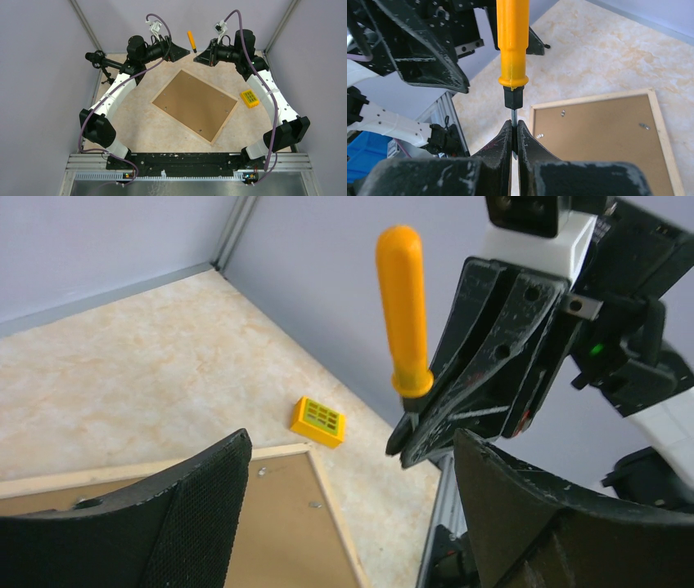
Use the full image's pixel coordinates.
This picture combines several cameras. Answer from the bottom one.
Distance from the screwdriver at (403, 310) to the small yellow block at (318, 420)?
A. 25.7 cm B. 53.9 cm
B
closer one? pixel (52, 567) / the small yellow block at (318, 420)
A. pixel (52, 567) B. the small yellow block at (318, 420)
A
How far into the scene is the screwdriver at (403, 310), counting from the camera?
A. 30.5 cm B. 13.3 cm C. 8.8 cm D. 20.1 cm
B
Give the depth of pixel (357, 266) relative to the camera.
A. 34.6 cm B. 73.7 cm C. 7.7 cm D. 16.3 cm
B
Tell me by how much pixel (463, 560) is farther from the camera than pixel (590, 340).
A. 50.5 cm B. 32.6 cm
B
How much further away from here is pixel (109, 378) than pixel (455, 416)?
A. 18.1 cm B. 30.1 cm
B
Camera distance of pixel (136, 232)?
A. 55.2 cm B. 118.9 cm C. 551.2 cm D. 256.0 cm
A
